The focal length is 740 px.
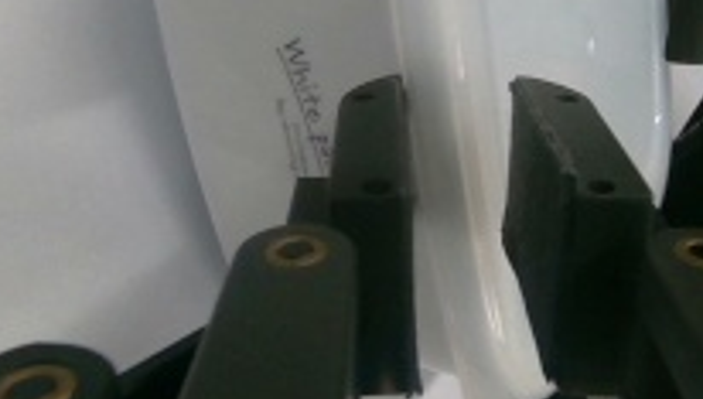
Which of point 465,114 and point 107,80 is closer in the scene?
point 465,114

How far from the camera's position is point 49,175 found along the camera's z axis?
0.135m

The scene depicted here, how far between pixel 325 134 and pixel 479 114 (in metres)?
0.035

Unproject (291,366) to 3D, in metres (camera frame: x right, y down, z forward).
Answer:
(-0.005, 0.013, 0.060)

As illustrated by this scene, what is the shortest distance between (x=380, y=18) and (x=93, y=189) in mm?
62

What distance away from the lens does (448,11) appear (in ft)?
0.363

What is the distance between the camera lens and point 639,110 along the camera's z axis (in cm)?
19.3

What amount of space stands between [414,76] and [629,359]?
0.179ft

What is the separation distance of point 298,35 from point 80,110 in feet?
0.143

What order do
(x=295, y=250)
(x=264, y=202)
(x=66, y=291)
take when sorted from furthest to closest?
(x=264, y=202) > (x=66, y=291) > (x=295, y=250)

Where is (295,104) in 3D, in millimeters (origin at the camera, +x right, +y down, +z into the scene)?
(-11, -18, 142)

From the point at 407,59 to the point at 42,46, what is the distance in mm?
69

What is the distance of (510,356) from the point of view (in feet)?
0.427

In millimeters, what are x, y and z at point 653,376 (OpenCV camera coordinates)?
(30, 18, 72)

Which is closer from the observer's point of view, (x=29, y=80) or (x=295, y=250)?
(x=295, y=250)

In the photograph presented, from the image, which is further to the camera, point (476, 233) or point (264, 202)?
point (264, 202)

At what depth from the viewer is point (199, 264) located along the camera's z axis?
0.509 ft

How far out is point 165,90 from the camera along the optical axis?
0.155 metres

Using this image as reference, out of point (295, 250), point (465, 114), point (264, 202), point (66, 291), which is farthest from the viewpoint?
point (264, 202)

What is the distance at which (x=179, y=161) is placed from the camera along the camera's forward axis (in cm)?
15.5

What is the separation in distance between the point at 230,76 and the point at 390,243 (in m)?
0.077

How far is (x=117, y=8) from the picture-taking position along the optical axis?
151mm

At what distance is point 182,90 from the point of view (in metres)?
0.155
